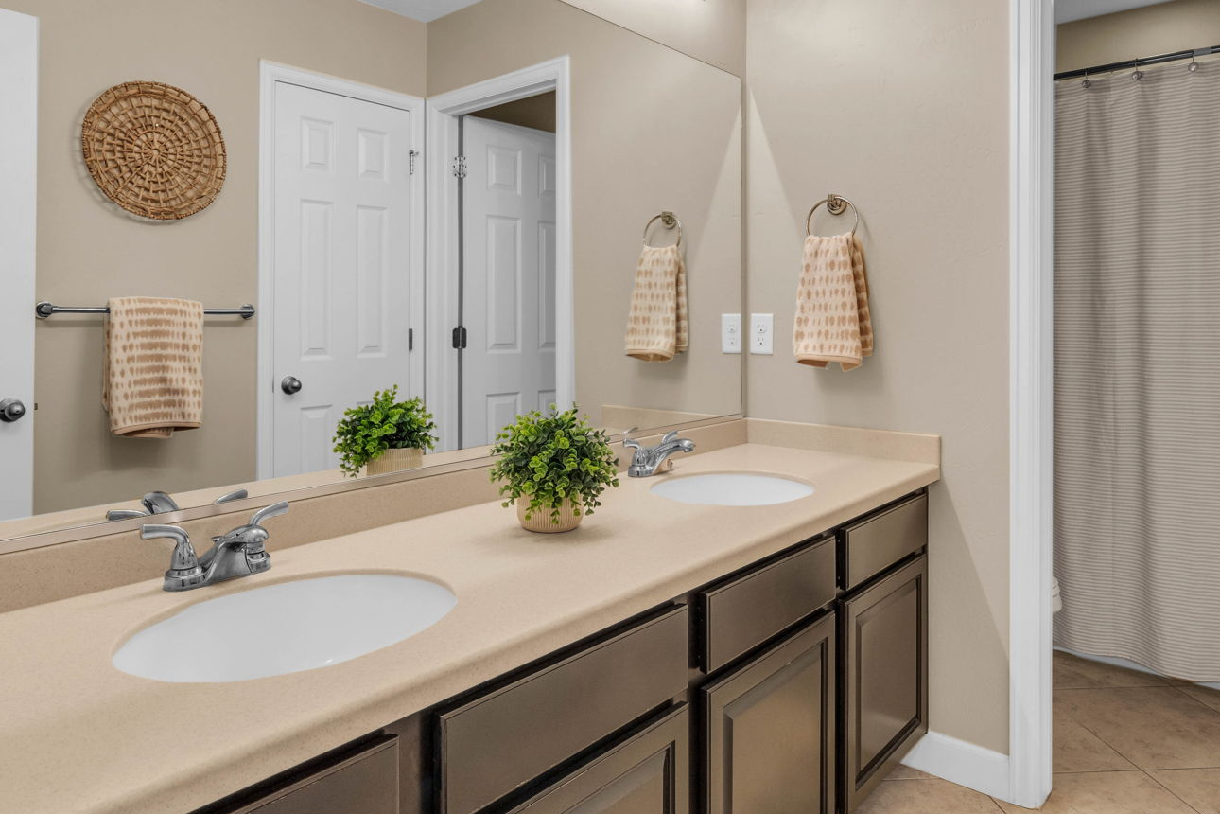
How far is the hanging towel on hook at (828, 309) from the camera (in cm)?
225.2
